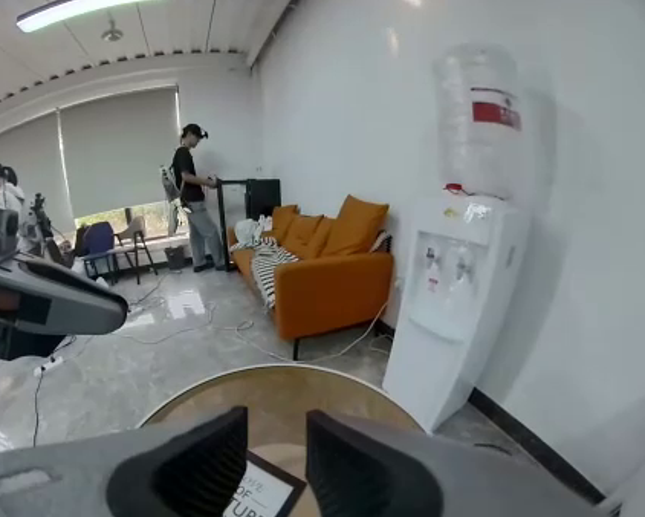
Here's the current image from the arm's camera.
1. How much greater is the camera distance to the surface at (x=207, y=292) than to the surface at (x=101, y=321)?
Around 6.3 feet deeper.
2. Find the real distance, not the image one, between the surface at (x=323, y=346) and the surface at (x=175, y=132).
Somewhere around 10.9 feet.
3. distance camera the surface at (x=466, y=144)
Its depth is about 2.1 feet.
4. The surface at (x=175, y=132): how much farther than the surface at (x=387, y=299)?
That's about 4.1 feet.
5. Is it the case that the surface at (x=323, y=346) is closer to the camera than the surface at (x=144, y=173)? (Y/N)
Y.
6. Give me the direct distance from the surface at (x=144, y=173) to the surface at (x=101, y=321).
Looks like 11.7 feet.
